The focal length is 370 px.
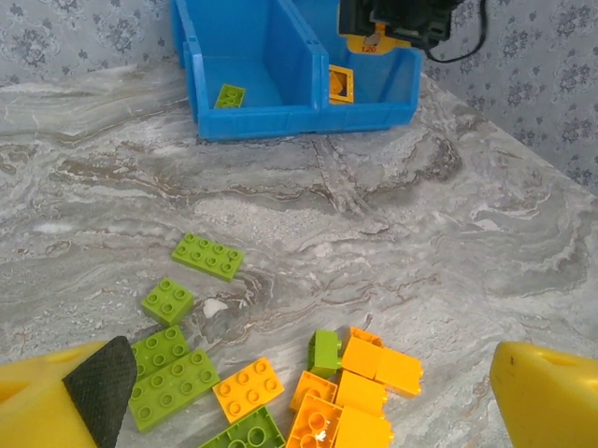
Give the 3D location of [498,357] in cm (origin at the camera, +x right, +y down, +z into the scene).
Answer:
(4.8, 3.3, 8.9)

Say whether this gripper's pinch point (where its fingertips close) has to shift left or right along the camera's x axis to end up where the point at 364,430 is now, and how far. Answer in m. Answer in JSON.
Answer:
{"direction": "right", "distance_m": 0.045}

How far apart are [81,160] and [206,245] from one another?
19.4cm

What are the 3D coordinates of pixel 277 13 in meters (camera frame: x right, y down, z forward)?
(-0.039, -0.313, 0.538)

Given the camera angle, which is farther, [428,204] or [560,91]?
[560,91]

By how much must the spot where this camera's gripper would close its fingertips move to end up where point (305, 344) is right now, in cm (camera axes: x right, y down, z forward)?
(0.0, 7.6, 24.4)

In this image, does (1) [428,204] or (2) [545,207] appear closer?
(1) [428,204]

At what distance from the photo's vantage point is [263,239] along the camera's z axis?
40.0 cm

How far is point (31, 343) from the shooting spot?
0.293 meters

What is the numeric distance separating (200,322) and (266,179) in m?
0.196

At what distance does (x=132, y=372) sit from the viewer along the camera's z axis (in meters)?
0.095

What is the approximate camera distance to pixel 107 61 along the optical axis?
0.544 meters

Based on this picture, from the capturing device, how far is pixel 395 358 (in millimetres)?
328

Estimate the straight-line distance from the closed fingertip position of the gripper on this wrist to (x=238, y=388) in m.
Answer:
0.219

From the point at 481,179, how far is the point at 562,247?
0.455 feet

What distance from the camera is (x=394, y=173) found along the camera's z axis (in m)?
0.510

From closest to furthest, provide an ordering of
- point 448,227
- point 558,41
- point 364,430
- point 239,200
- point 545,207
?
point 364,430 → point 239,200 → point 448,227 → point 545,207 → point 558,41

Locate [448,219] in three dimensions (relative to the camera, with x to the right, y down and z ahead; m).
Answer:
(0.187, -0.006, 0.474)

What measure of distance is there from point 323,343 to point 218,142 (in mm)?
296

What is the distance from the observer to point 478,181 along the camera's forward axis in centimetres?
53.5

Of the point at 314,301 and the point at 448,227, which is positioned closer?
the point at 314,301

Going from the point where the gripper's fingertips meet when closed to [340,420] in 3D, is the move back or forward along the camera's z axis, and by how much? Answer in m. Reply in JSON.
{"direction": "forward", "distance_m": 0.181}

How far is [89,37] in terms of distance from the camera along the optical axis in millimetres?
507

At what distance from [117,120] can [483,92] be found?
659mm

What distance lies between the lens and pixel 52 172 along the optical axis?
0.400m

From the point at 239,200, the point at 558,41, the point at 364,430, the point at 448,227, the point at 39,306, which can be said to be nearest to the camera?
the point at 364,430

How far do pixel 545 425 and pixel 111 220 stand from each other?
0.395m
